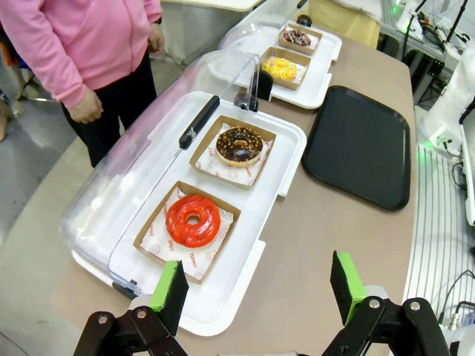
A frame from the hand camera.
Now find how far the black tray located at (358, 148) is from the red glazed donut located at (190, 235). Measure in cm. roughly 43.6 centimetres
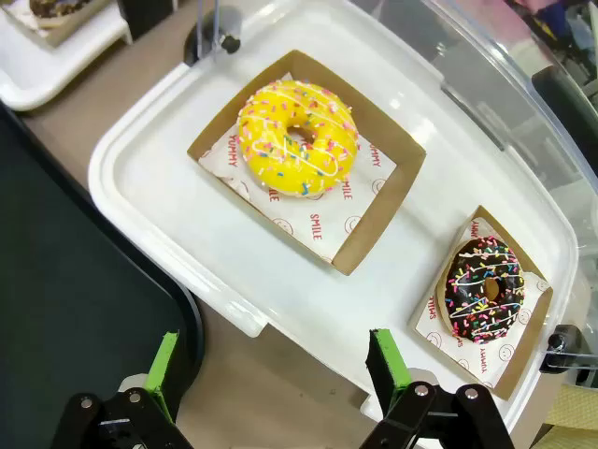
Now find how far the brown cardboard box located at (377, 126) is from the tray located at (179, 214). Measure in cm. roughly 17.4 centimetres
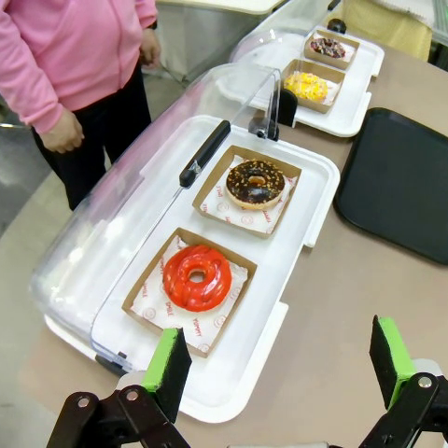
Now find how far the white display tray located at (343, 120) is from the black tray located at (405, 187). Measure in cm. roughly 19.1 centimetres
